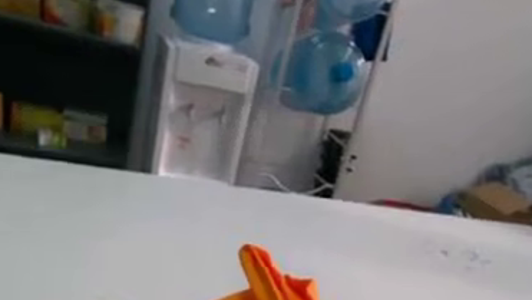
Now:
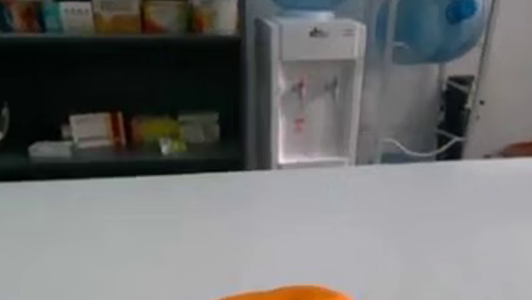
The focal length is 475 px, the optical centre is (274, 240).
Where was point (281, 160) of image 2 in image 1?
[162, 172]
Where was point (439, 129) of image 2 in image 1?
[316, 174]
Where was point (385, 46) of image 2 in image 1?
[275, 89]
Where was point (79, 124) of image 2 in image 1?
out of view
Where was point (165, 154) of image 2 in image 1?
[42, 144]
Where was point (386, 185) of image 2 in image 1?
[219, 202]
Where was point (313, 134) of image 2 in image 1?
[197, 154]
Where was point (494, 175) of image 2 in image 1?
[315, 211]
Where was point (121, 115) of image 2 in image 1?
[0, 96]
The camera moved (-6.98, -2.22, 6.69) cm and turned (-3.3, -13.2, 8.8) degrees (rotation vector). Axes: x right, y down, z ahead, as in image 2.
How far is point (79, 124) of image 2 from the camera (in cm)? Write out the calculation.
In image 1: out of view, so can't triangulate
Depth by eye ≈ 162.5 cm
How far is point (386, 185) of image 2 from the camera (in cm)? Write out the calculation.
In image 1: (219, 202)
Lens distortion: small
Corrected for the turn = (219, 202) rotated by (3.3, 13.2, -8.8) degrees = (321, 175)
Parallax in x = 321 - 386 = -65 px
Pixels from centre = 321 - 274 = 47 px
Depth = (focal length · move right - pixels from centre · move ahead) / parallax = (475 · (-6.98) - 47 · 6.69) / (-65) = (-3315.5 - 314.43) / (-65) = -3629.93 / (-65) = 55.8 cm
